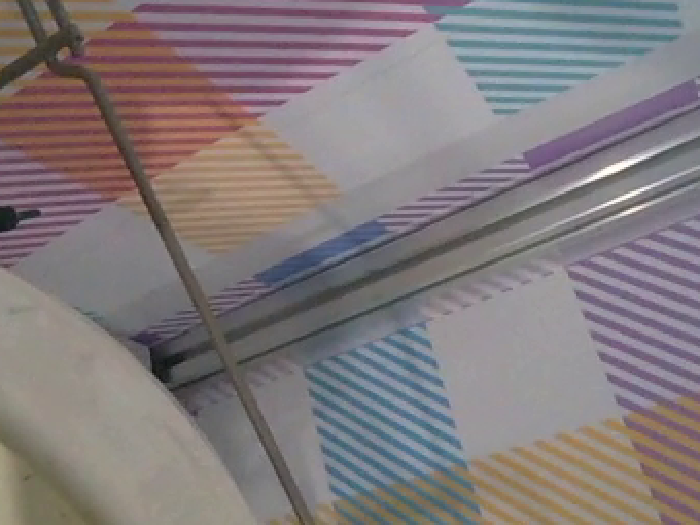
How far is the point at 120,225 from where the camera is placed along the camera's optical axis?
413 mm

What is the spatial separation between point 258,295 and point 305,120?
6.82 inches

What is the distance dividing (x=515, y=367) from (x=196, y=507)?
42.1 cm

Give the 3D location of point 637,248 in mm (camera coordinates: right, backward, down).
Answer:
(156, -463, -7)

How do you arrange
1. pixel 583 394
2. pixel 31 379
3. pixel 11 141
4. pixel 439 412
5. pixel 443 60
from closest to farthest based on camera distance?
1. pixel 31 379
2. pixel 11 141
3. pixel 443 60
4. pixel 583 394
5. pixel 439 412

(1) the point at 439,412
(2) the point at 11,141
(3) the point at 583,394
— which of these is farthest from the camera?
(1) the point at 439,412

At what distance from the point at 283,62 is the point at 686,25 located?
0.183 m

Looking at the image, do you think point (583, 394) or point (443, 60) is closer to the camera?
point (443, 60)

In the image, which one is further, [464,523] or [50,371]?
[464,523]

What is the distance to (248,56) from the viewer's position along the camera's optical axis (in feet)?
1.086

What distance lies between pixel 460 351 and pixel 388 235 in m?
0.081

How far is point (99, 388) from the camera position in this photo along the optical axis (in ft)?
0.223

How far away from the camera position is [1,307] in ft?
0.224

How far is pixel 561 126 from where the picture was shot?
1.414 ft

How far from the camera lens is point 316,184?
16.78 inches

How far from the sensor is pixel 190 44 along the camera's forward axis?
0.317m

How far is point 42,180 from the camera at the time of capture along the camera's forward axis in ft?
1.198

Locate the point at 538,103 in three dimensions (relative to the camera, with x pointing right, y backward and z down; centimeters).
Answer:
(9.0, -40.9, -7.7)

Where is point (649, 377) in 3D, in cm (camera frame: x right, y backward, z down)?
(15.5, -44.0, 6.1)

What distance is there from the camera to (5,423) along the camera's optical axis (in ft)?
0.186

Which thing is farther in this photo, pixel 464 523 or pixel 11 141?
pixel 464 523

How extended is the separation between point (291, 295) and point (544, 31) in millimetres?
229

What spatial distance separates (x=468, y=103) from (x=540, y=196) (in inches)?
3.64
